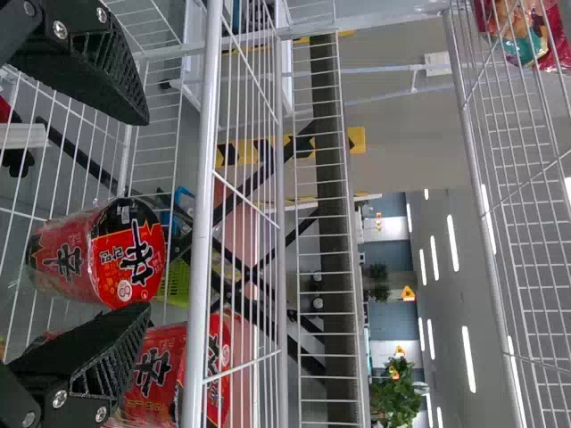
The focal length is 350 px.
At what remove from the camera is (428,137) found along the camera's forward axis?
62.50 inches

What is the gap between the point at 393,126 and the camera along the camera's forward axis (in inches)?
62.84

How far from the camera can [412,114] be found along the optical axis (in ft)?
5.203

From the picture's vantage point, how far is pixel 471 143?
482mm

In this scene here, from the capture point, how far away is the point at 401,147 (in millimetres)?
1669
